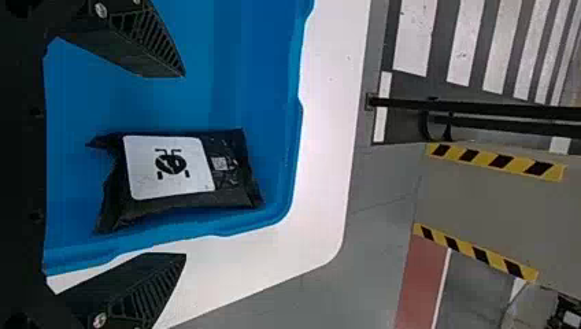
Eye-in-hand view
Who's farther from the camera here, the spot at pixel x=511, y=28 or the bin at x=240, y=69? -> The spot at pixel x=511, y=28.
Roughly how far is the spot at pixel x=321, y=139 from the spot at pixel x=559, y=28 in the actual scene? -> 5.12m.
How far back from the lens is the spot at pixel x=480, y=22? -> 2.41m.
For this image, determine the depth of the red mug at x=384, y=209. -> Not in this picture.
